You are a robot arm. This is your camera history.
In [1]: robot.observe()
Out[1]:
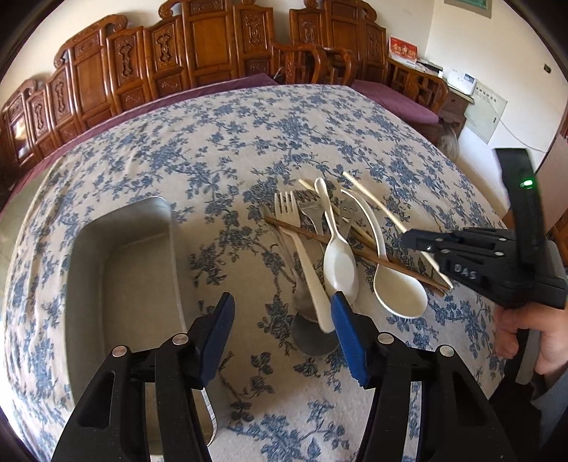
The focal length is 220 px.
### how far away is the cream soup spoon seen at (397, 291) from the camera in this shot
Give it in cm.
~17.7cm.

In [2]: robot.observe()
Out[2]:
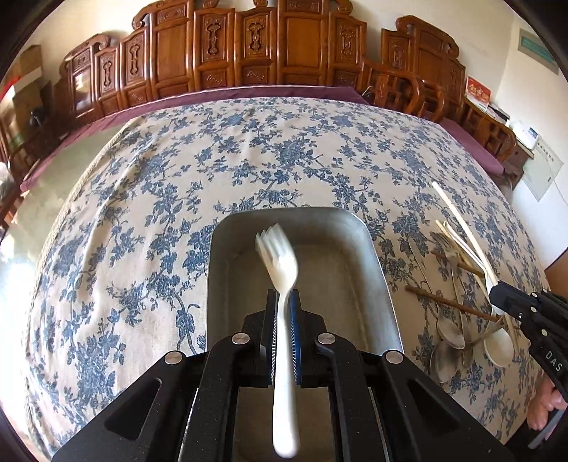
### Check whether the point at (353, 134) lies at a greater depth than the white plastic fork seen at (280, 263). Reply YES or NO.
YES.

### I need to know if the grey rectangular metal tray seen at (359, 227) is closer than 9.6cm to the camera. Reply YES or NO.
NO.

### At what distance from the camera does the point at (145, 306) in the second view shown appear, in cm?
~17.4cm.

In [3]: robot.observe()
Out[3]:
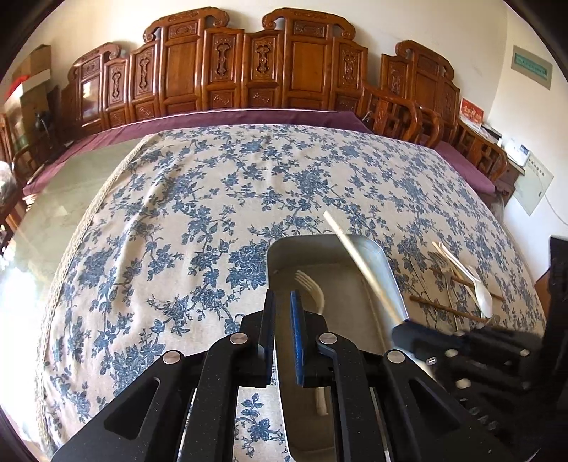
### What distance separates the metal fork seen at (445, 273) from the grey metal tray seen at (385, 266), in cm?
~15.8cm.

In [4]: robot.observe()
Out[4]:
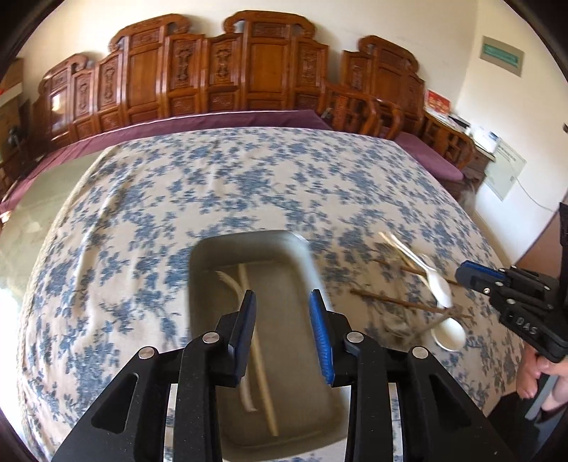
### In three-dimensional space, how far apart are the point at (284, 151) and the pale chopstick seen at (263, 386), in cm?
~45.9cm.

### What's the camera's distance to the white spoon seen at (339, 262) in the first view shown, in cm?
~18.2cm.

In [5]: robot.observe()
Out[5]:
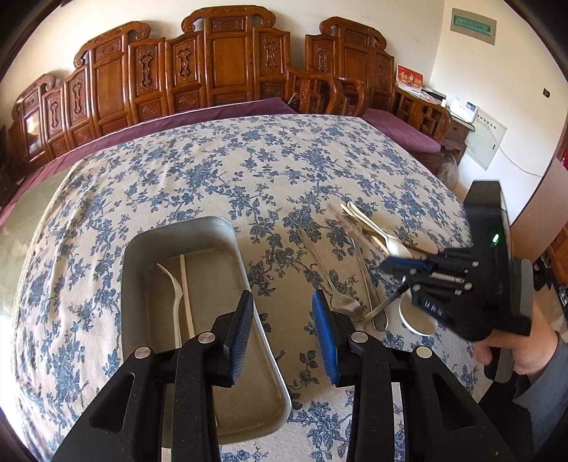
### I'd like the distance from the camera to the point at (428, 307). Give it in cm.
~15.2cm.

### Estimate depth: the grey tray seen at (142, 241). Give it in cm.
~20.3cm.

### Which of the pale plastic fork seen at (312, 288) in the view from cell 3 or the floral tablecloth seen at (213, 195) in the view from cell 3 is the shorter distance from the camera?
The pale plastic fork.

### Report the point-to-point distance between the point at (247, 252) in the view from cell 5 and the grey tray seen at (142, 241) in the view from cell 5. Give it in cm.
~12.6cm.

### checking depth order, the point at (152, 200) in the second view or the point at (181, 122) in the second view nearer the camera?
The point at (152, 200) in the second view.

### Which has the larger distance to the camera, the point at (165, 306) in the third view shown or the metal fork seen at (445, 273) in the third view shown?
The metal fork seen at (445, 273) in the third view shown.

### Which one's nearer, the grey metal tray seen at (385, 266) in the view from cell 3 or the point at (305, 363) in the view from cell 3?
The point at (305, 363) in the view from cell 3.

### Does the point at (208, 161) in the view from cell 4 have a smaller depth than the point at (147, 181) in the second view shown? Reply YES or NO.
NO.

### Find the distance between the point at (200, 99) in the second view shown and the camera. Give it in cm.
~79.8cm.

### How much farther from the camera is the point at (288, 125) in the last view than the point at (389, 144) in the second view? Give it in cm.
16.7cm.

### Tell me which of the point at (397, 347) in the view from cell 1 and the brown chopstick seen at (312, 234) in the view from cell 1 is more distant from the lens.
The brown chopstick seen at (312, 234) in the view from cell 1.

